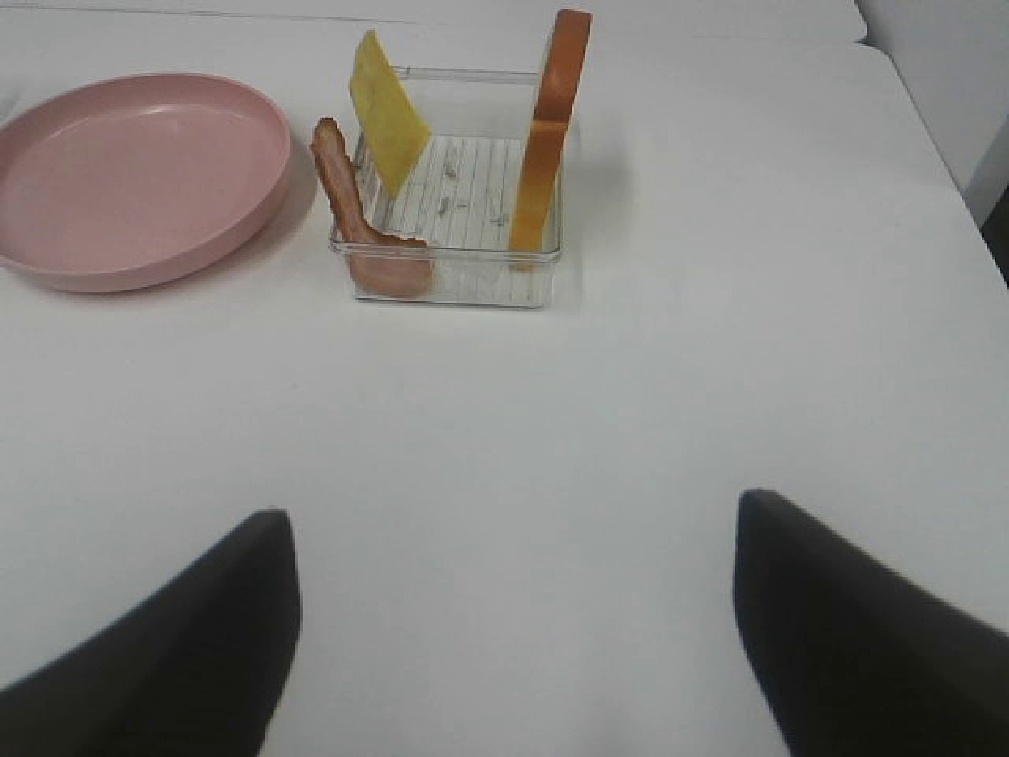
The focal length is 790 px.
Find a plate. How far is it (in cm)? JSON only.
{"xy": [142, 177], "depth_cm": 54.2}
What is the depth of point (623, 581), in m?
0.365
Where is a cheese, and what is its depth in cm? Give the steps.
Position in the image: (394, 126)
Edges: (362, 42), (411, 170)
Span in pixels = sqrt((411 - 362)**2 + (170 - 42)**2) = 137 px
Physical span ~ 8.9 cm
Distance from the camera = focal length * physical span / span in pixels = 790 * 8.9 / 137 = 51.3 cm
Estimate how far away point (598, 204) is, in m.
0.539
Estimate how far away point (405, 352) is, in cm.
45.4
